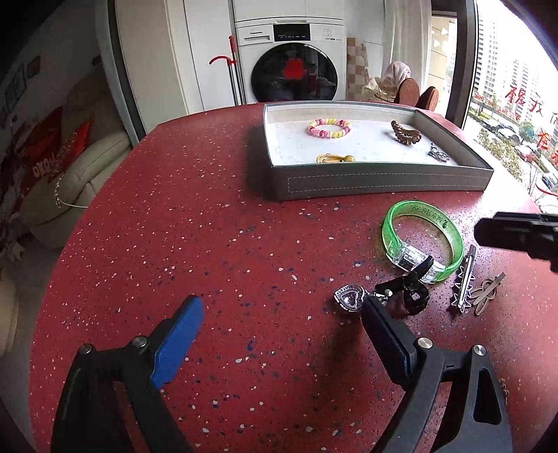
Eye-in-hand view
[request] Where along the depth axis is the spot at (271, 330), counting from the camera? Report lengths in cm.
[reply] 11.9
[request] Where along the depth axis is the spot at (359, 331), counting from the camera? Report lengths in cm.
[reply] 11.4
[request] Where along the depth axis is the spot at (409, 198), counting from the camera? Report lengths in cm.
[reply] 18.5
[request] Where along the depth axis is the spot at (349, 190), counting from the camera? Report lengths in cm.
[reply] 18.4
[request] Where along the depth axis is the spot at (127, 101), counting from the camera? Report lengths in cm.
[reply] 69.6
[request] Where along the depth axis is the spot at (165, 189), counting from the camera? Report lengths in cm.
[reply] 22.6
